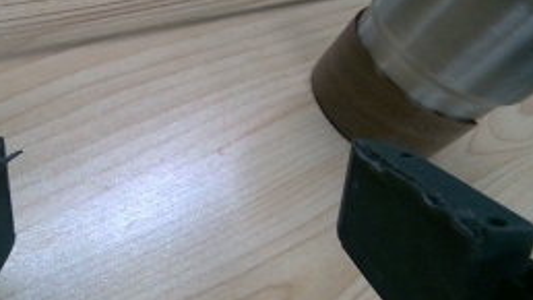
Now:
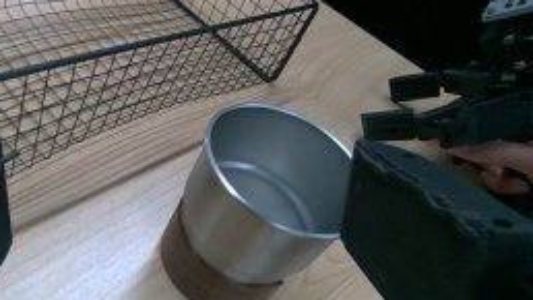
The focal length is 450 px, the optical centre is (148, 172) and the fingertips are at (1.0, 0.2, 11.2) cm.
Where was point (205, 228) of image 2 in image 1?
[421, 22]
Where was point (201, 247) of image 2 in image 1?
[395, 57]
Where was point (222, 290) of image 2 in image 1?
[402, 121]
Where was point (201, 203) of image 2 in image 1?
out of view
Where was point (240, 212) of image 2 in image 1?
out of view
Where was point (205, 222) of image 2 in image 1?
[427, 12]
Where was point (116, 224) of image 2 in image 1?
[261, 49]
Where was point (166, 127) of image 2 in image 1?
out of view
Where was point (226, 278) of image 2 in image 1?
[412, 102]
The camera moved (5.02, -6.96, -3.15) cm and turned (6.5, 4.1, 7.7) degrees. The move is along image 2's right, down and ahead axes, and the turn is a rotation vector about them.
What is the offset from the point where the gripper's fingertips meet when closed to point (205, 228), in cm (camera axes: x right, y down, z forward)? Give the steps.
Match in image 1: (421, 22)
Lens distortion: small
Without the rotation = (421, 22) rotated by (-6.5, -4.1, -7.7) degrees = (353, 51)
Parallax in y = 51 − 228 = -177 px
Pixels from centre = 51 − 172 = -121 px
Depth = (focal length × move down − pixels from centre × move ahead) / parallax = (450 × (-6.96) − (-121) × (-3.15)) / (-177) = (-3132 − 381.15) / (-177) = -3513.15 / (-177) = 19.8 cm
Right of the camera = (x − centre x) × depth / focal length = (205 − 148) × 19.8 / 450 = 2.5 cm
Down from the camera = (y − centre y) × depth / focal length = (228 − 172) × 19.8 / 450 = 2.5 cm
Offset = (right, down, depth) − fingertips = (2.5, 2.5, 19.8) − (1.0, 0.2, 11.2) = (1.5, 2.3, 8.6) cm
Is that point where the fingertips would close? no
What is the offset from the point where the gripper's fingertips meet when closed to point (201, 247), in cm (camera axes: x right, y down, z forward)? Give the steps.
Match in image 1: (395, 57)
Lens distortion: small
Without the rotation = (395, 57) rotated by (-6.5, -4.1, -7.7) degrees = (336, 85)
Parallax in y = 85 − 247 = -162 px
Pixels from centre = 85 − 172 = -87 px
Depth = (focal length × move down − pixels from centre × move ahead) / parallax = (450 × (-6.96) − (-87) × (-3.15)) / (-162) = (-3132 − 274.05) / (-162) = -3406.05 / (-162) = 21.0 cm
Right of the camera = (x − centre x) × depth / focal length = (201 − 148) × 21.0 / 450 = 2.5 cm
Down from the camera = (y − centre y) × depth / focal length = (247 − 172) × 21.0 / 450 = 3.5 cm
Offset = (right, down, depth) − fingertips = (2.5, 3.5, 21.0) − (1.0, 0.2, 11.2) = (1.5, 3.3, 9.8) cm
Is that point where the fingertips would close? no
